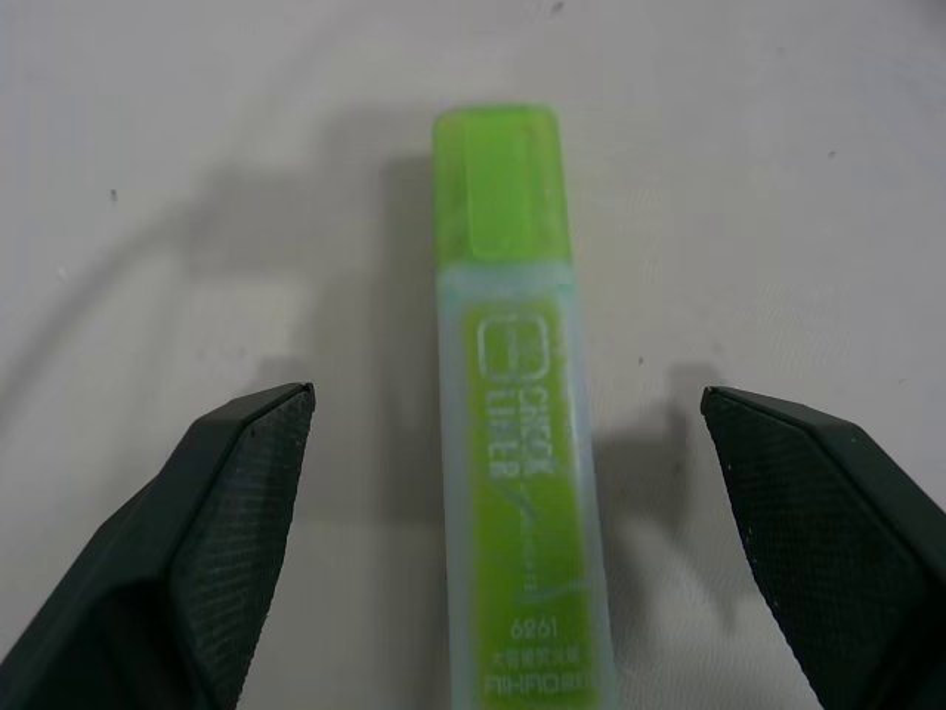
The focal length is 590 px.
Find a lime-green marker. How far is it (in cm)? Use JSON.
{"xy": [529, 635], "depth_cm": 8.1}
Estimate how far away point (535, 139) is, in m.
0.10
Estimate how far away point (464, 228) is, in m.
0.10
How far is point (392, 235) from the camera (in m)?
0.12
